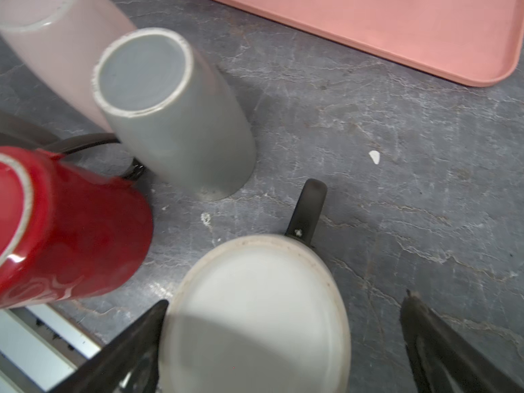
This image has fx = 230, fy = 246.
For alignment with the pink tray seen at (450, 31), how should the TCP move sideways and vertically in the tool frame?
Right 0.172 m / up 0.111 m
How far forward, along the gripper's axis, is the grey glazed mug from the tips of the jaws?
About 0.053 m
Is the pink tray still farther away than 0.1 m along the line the tool tip is pointing?
Yes
distance left right from fingers to the grey glazed mug?
Left 0.056 m
Per the end effector's camera, does it need to go up or down to point at the grey glazed mug?
Up
